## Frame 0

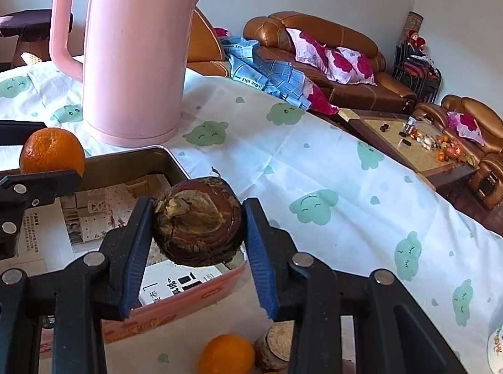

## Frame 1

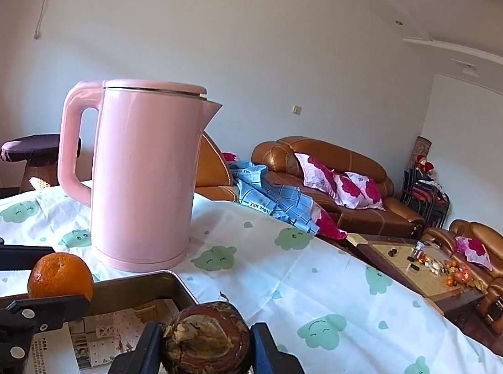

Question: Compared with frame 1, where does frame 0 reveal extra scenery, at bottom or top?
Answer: bottom

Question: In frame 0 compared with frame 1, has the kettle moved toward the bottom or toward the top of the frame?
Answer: toward the top

